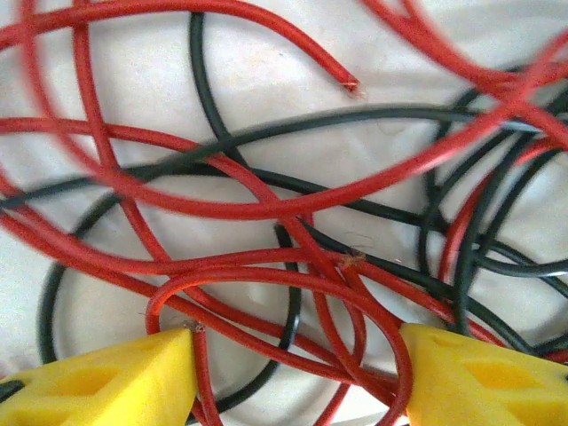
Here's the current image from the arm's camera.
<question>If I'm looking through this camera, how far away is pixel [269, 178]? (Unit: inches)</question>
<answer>4 inches</answer>
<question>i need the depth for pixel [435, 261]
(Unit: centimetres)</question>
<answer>11 centimetres</answer>
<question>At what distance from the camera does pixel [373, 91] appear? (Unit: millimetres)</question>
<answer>94 millimetres</answer>
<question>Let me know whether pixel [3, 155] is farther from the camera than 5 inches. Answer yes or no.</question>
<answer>no</answer>
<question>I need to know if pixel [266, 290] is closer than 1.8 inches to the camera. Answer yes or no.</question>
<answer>no</answer>
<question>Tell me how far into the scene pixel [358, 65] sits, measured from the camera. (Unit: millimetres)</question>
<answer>92 millimetres</answer>
